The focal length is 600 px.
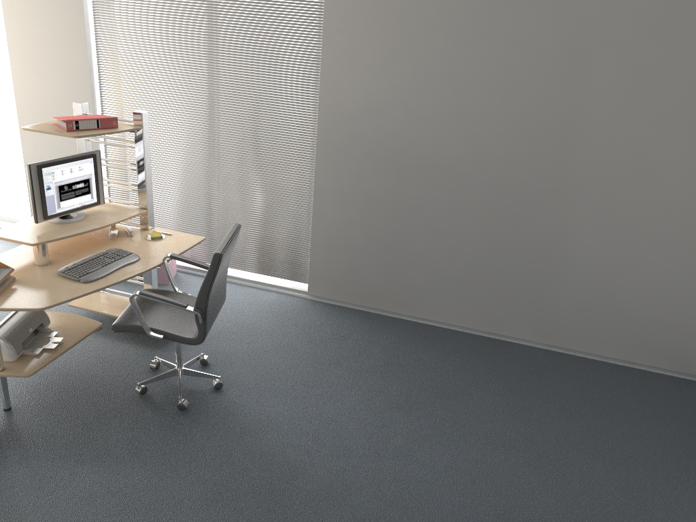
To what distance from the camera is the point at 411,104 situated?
14.1 feet

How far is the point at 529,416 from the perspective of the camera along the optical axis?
3.86 metres

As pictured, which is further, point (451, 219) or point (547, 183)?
point (451, 219)

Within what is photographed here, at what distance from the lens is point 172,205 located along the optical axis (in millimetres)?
5287

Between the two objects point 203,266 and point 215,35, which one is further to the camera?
point 215,35

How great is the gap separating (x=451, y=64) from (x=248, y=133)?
5.56 feet

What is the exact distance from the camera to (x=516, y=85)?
406 cm

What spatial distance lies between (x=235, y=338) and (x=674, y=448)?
2.99m

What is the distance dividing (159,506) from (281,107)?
2.97 m

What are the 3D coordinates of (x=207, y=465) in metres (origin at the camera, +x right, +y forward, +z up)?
(-0.76, 3.25, -1.10)

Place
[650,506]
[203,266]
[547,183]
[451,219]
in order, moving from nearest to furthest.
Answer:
[650,506], [203,266], [547,183], [451,219]

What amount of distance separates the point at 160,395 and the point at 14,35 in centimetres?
342

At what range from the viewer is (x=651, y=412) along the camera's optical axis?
4.01m

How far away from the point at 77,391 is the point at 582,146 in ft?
12.0

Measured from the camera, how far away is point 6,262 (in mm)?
3660

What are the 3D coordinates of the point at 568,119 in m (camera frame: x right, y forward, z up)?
(1.48, 4.04, 0.95)

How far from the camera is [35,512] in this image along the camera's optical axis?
2.88m

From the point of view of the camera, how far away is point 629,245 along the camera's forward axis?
13.9 feet

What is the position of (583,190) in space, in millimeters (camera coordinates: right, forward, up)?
(1634, 4182, 488)

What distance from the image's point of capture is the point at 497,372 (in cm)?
430

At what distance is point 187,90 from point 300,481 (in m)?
3.20

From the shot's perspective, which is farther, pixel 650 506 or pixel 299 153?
pixel 299 153

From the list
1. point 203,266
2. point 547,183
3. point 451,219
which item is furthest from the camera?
point 451,219
